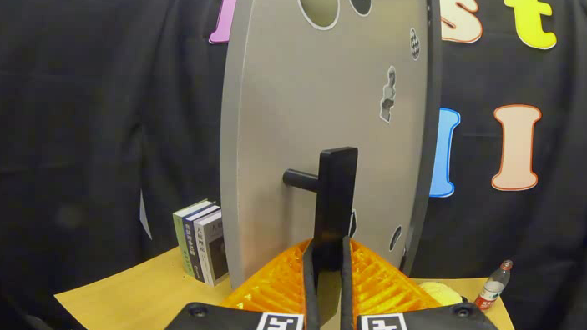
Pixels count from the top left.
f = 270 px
**From this vantage point, how far off is the surface at (x=513, y=294)?**
62.9 cm

**Compute the depth of the red label near (x=493, y=286) in camera coordinates.**
45.7 cm

**What's the camera's distance to the surface at (x=187, y=64)?**
85.2 cm

**From where this photo was taken, how far away is the surface at (x=155, y=121)?**
92.9 cm

**Need depth of the surface at (x=123, y=90) from the camera.**
82.9 cm

**Find the distance between the surface at (x=114, y=129) and the camera.**
84.4 cm

**Depth check: which is nearer the camera, the surface at (x=555, y=172) or the surface at (x=169, y=241)?**
the surface at (x=555, y=172)

